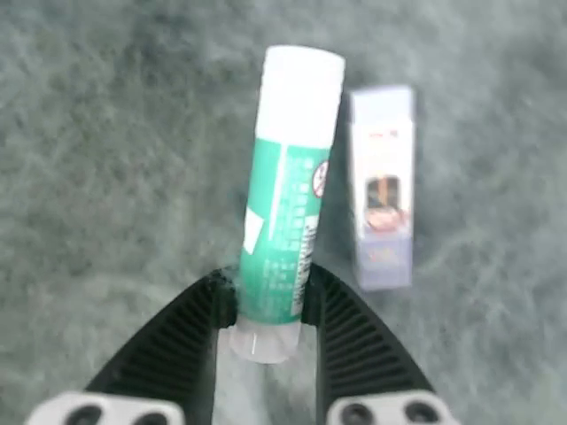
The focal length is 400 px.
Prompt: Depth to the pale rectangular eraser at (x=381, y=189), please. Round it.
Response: 11 centimetres

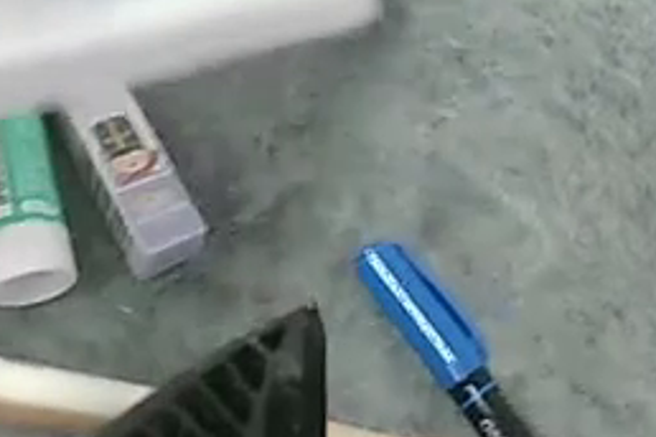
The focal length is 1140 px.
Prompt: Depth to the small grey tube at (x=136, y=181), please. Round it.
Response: 27 centimetres

